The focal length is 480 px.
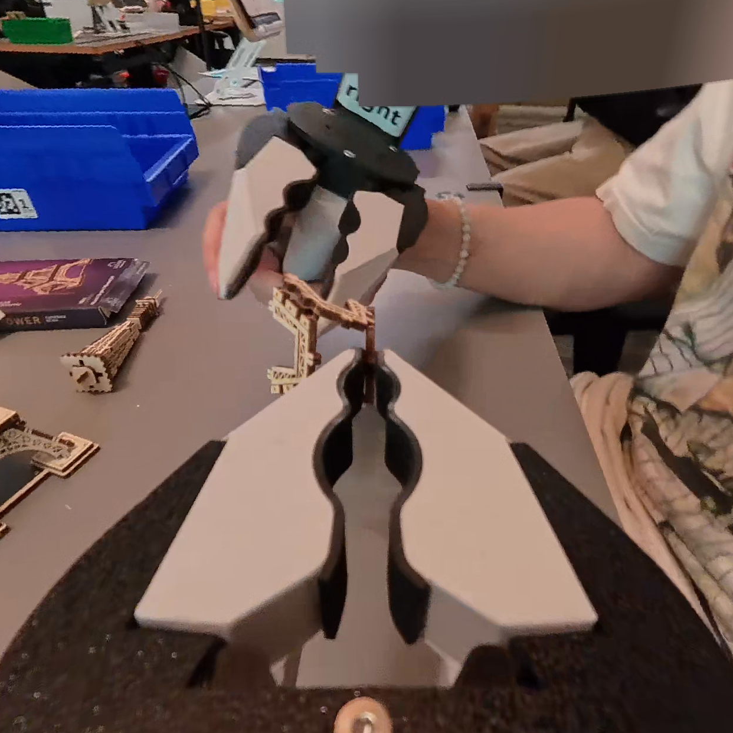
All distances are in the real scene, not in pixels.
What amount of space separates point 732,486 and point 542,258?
20.1cm

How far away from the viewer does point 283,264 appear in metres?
0.256

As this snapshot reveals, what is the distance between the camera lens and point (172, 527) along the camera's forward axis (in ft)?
0.249

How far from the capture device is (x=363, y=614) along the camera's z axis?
0.195 m

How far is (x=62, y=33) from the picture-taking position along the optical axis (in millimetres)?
2756

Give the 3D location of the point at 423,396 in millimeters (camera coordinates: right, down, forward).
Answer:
(13, 8, 111)

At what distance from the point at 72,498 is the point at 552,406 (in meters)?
0.281

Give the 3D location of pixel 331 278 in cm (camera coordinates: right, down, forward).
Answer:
(-1.3, -3.2, 18.1)

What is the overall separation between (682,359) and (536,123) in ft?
15.498

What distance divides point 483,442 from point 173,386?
0.885 ft

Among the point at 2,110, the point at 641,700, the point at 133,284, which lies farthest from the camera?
the point at 2,110

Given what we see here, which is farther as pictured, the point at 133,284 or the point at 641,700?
the point at 133,284

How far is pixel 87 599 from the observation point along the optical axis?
0.212 ft

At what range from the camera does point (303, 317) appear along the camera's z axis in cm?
14.5

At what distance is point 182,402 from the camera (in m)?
0.305

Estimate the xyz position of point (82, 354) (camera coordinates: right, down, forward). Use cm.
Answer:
(-17.8, -0.6, 30.0)

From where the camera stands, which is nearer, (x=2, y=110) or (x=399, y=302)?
(x=399, y=302)

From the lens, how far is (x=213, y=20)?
406.1cm

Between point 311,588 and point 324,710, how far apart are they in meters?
0.019

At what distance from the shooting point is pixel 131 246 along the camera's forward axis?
49.9 centimetres

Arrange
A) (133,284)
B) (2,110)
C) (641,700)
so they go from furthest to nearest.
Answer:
(2,110), (133,284), (641,700)

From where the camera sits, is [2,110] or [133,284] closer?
[133,284]

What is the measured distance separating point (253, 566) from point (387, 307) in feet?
1.123
